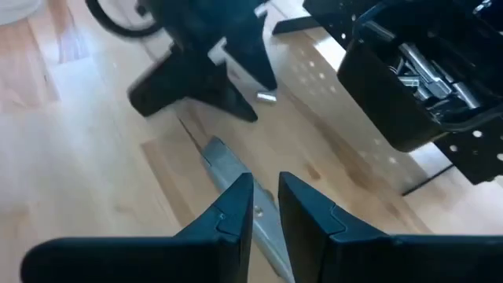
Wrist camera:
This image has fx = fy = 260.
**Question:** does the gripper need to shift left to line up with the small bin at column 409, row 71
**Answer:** No

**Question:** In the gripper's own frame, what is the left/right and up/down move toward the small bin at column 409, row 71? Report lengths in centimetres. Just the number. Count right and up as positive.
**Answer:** [11.9, 3.5]

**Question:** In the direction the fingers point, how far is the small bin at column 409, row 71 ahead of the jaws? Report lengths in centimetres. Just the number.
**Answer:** 11.8

